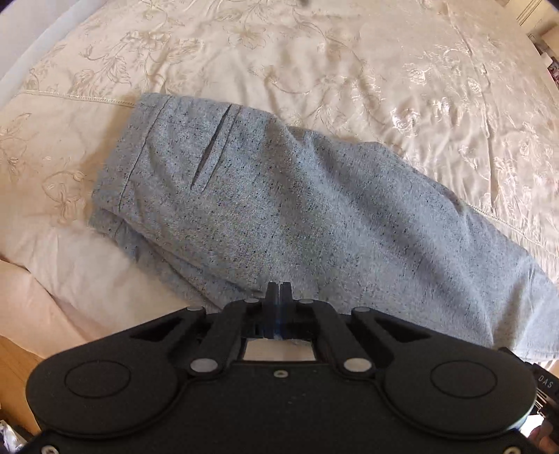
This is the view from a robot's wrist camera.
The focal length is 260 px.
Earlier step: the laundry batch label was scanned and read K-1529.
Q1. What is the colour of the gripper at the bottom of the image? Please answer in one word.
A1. Black

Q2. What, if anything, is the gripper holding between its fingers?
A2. Nothing visible

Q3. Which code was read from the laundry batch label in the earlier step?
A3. The laundry batch label read K-1529.

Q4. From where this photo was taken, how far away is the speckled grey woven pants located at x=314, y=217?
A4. 9.5 inches

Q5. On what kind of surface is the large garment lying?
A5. A cream patterned fabric

